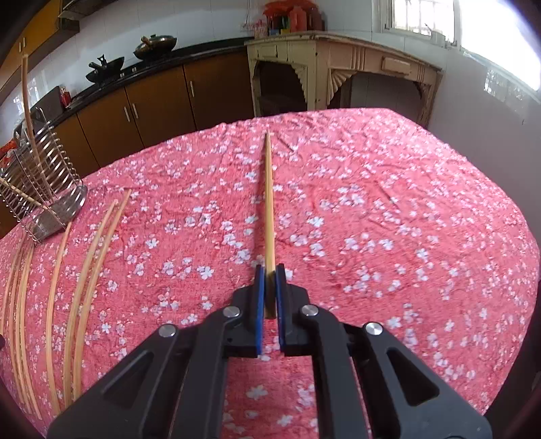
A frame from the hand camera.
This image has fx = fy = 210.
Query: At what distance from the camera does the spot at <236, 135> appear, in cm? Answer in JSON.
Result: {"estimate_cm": 28.4}
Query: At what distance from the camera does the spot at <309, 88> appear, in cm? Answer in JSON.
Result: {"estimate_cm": 55.5}
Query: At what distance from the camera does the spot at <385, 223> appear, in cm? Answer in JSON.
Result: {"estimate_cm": 16.1}
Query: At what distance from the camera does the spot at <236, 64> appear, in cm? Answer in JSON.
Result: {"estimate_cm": 97.8}
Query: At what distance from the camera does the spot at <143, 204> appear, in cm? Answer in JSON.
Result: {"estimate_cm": 19.2}
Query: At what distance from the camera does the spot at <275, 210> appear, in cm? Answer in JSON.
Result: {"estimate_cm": 17.6}
